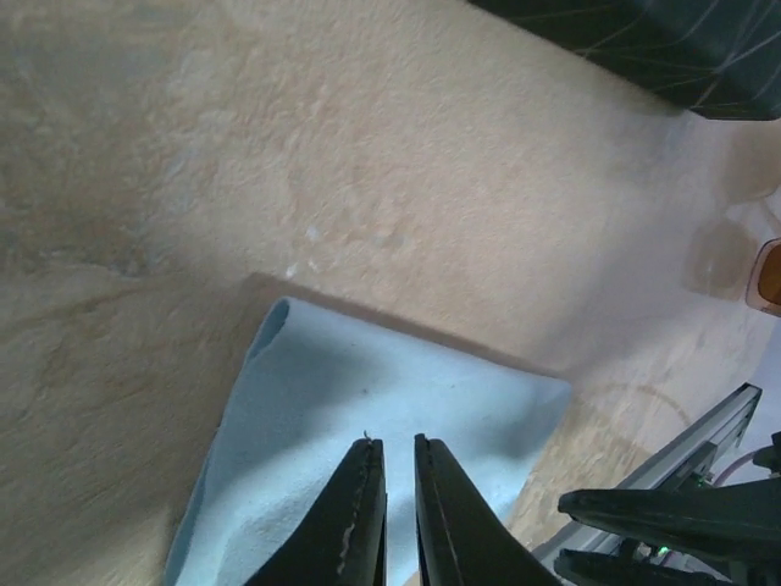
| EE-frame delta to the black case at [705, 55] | Right: 73 millimetres; up: 75 millimetres; forward: 55 millimetres |
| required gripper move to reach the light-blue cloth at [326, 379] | Left: 15 millimetres; up: 13 millimetres; forward: 10 millimetres |
